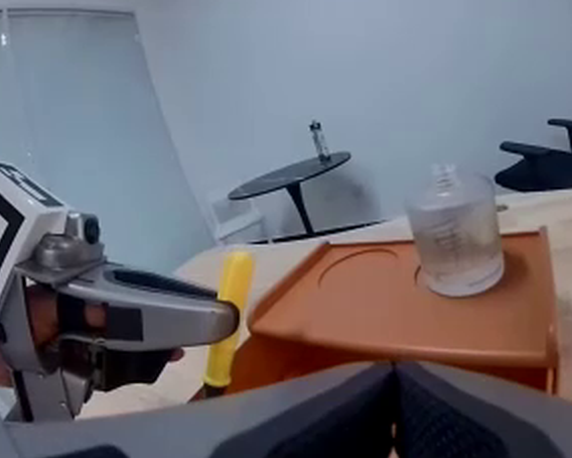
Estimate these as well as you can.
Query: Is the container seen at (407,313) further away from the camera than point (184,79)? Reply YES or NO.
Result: NO
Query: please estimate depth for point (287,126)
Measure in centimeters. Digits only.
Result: 226.6
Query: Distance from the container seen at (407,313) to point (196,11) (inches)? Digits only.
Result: 112.5
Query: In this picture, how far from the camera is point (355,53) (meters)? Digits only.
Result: 1.802
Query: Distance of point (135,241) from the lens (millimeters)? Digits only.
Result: 2354
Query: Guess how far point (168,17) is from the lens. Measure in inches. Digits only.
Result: 94.4
